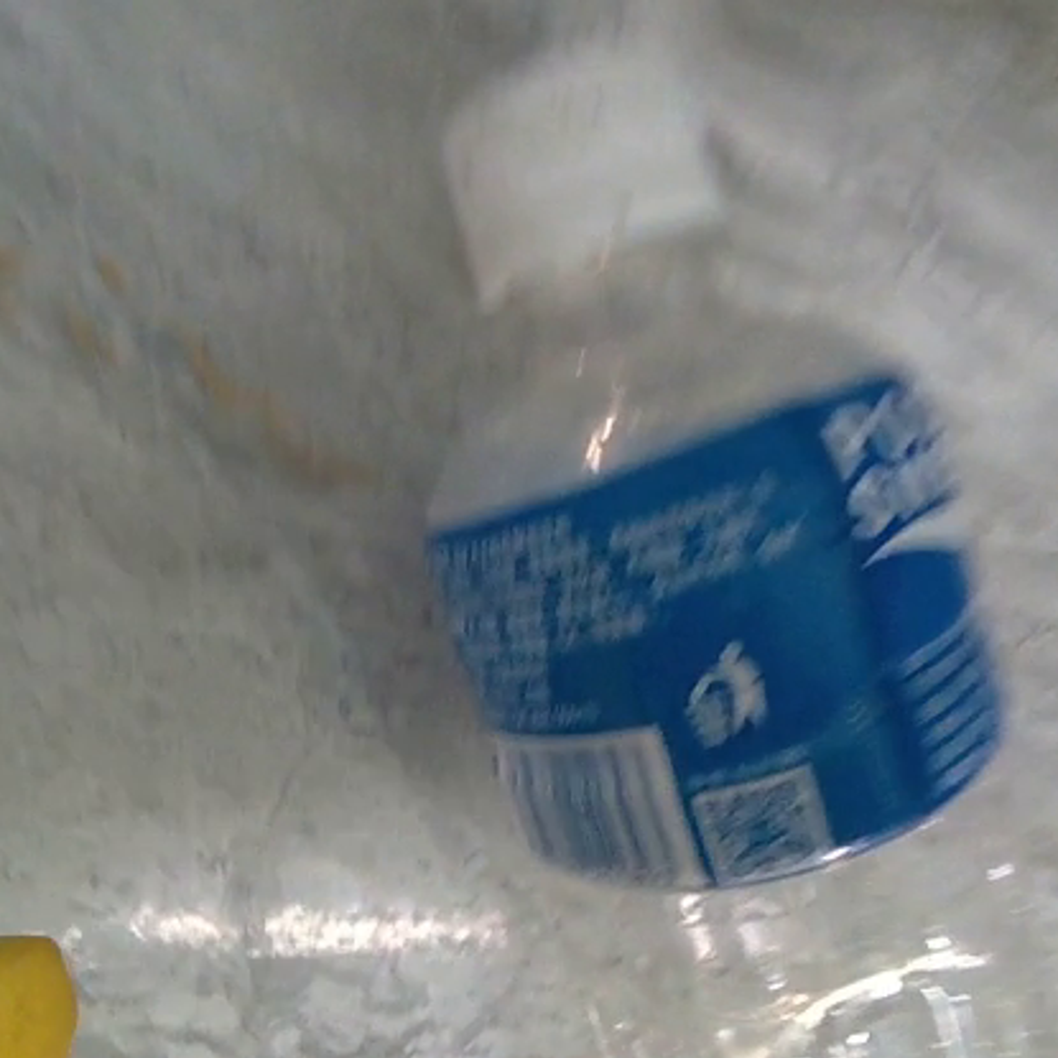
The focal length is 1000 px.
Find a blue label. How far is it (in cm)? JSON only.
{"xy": [717, 664], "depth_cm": 9.7}
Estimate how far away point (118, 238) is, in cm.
13.4
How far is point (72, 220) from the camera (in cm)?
13.2
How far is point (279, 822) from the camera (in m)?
0.146
